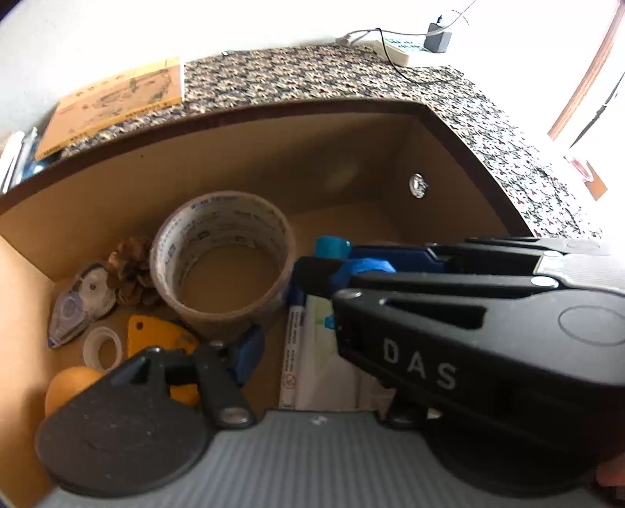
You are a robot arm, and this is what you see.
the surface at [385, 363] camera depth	6.9 cm
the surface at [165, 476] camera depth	3.7 cm
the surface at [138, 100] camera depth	30.1 cm
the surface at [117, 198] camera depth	13.9 cm
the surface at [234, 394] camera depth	6.8 cm
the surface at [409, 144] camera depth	19.6 cm
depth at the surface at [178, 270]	18.0 cm
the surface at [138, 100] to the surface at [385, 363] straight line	43.5 cm
